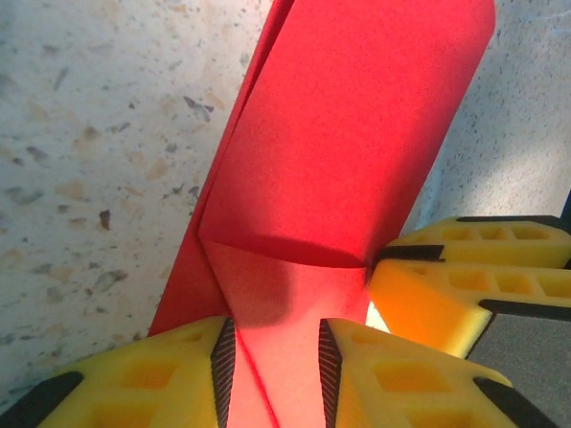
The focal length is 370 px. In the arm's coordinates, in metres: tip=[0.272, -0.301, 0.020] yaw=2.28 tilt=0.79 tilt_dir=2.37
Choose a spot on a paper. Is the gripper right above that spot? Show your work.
Paper: pixel (349, 131)
Going straight down, the gripper lands at: (254, 318)
Offset right in the image ~ 0.036 m
Offset up in the image ~ 0.044 m
Image right, in the arm's axes = (cos(yaw), sin(yaw)) = (cos(2.28), sin(2.28)) = (-0.651, 0.759)
Image up, in the arm's axes = (-sin(yaw), cos(yaw)) = (-0.759, -0.651)
Move = offset right * image right + offset up * image up = 0.036 * (-0.651, 0.759) + 0.044 * (-0.759, -0.651) = (-0.057, -0.001) m
Goal = tip + move = (0.272, -0.301) + (-0.057, -0.001) = (0.215, -0.302) m
Length of the move = sqrt((-0.057)**2 + (-0.001)**2) = 0.057 m
Lined up (within 0.02 m)? 0.057 >= 0.02, so no
